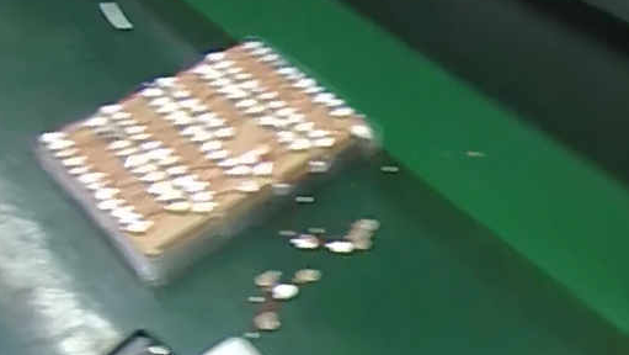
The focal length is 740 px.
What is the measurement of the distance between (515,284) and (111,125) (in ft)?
1.103

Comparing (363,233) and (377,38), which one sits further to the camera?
(377,38)

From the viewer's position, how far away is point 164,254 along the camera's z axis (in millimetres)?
516

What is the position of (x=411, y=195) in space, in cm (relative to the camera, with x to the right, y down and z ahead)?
(7.4, 1.4, 56.0)

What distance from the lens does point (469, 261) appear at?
53.5 cm

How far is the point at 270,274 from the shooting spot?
1.705 ft

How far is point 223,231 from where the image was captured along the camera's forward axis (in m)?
0.534

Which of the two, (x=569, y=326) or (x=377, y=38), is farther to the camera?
(x=377, y=38)

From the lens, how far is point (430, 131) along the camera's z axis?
94.8cm

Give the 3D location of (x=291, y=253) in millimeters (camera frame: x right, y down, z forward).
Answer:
(-17, 55, 536)

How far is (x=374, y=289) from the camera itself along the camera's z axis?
0.526 meters

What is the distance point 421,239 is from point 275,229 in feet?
0.353

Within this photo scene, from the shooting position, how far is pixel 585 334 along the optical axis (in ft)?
1.739

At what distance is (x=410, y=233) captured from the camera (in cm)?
54.4

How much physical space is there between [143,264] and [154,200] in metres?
0.050

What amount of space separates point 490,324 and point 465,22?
0.632m

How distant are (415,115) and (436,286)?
1.500ft

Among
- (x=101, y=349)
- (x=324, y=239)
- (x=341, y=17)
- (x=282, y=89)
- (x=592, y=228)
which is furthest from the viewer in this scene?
(x=341, y=17)

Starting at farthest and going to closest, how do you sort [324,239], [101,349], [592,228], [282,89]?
[592,228], [282,89], [324,239], [101,349]

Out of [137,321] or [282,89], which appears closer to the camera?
[137,321]

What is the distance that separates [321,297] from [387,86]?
1.588ft

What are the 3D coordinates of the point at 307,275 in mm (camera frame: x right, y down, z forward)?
(-5, 69, 521)

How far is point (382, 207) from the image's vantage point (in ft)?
1.837
